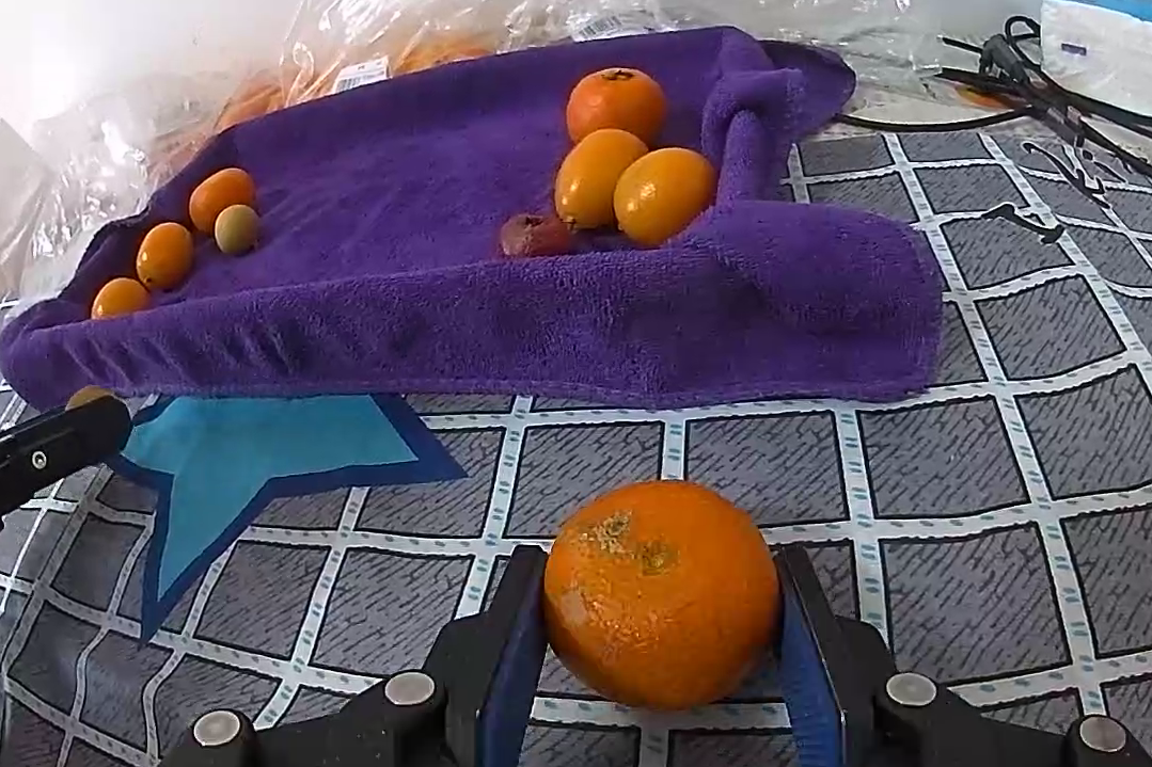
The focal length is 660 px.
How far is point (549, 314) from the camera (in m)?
0.163
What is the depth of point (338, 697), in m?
0.123
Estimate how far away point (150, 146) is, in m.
0.336
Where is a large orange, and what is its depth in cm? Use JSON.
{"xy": [661, 578], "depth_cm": 9.8}
